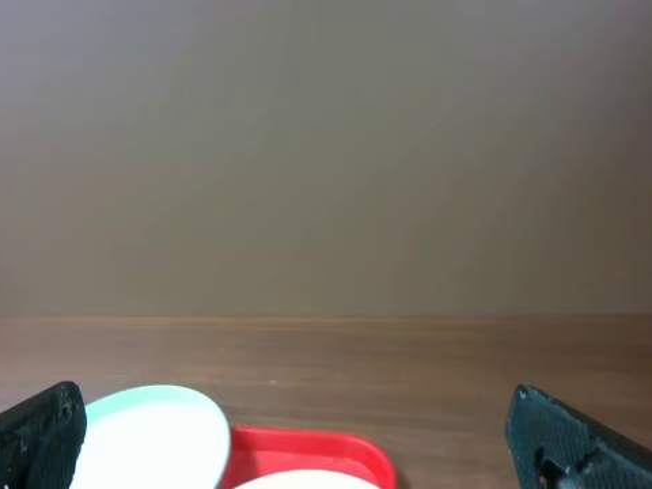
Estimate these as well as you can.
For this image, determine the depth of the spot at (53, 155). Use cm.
64.1 cm.
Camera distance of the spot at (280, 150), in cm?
59.0 cm.
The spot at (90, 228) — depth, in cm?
67.6 cm.
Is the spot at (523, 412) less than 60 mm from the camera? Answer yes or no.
No.
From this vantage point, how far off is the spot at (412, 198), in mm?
587 mm.
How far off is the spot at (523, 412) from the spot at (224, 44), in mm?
567 mm.
